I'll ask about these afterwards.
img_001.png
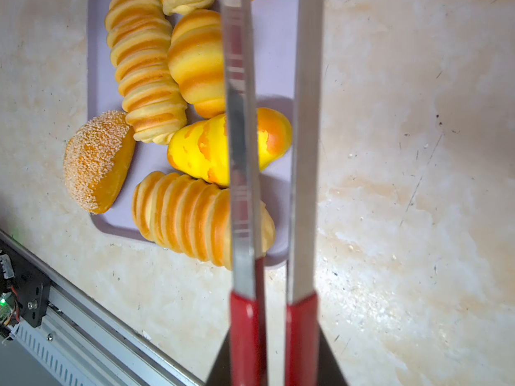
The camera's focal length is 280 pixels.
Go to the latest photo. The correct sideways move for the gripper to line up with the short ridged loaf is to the left.
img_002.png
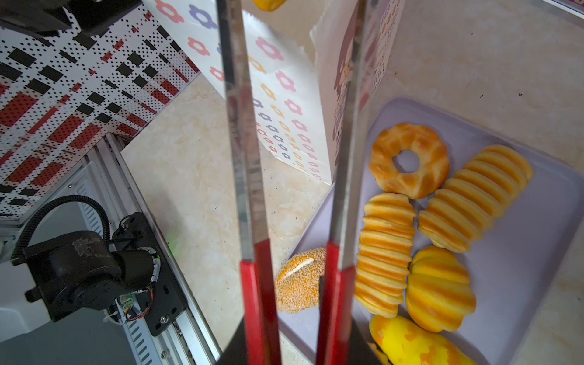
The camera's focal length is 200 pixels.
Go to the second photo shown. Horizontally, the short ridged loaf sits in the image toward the right.
